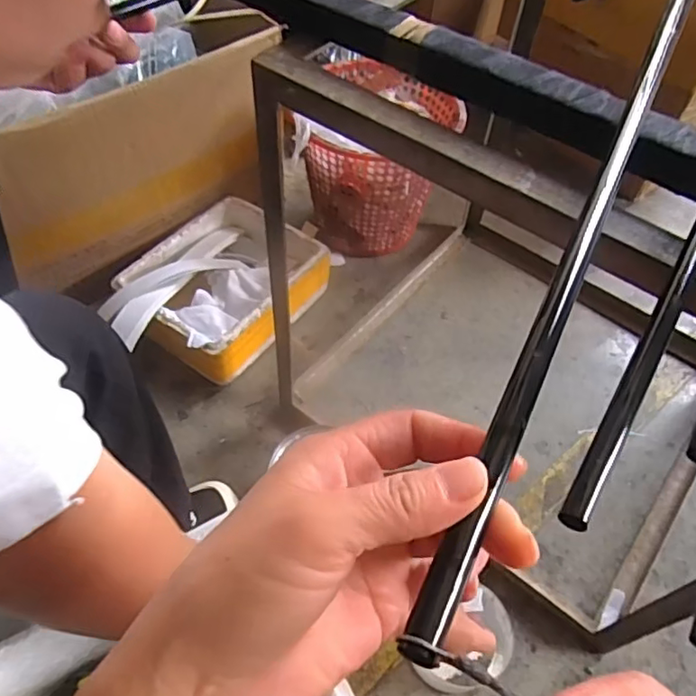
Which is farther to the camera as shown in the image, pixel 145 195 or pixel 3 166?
pixel 145 195

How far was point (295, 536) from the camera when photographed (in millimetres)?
169

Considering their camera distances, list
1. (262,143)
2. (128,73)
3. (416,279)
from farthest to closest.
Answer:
(416,279), (128,73), (262,143)

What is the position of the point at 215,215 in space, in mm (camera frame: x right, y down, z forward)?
(-238, -238, 1039)

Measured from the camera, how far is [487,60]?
1.404ft

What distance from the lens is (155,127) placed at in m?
0.874

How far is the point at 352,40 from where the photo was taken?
1.557 ft

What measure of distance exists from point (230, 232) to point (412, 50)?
2.173 ft

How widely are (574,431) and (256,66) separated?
2.209 feet

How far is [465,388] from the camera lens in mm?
907

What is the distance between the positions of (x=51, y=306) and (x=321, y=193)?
27.51 inches

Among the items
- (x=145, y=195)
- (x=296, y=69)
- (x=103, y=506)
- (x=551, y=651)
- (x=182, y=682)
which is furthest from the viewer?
(x=145, y=195)

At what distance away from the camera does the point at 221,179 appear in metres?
1.018

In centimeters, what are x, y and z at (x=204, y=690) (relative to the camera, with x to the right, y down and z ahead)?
(-4.2, 10.1, 17.0)

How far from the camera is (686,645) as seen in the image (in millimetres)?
700

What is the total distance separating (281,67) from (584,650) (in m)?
0.714

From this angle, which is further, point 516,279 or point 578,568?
point 516,279

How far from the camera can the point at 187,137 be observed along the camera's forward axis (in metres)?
0.926

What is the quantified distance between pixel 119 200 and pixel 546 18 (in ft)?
2.967

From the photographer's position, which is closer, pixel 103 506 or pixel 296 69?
pixel 103 506

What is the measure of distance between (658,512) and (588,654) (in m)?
0.235

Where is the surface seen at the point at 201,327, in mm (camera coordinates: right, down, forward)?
(-222, -31, 880)

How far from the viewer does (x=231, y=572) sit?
0.169 meters
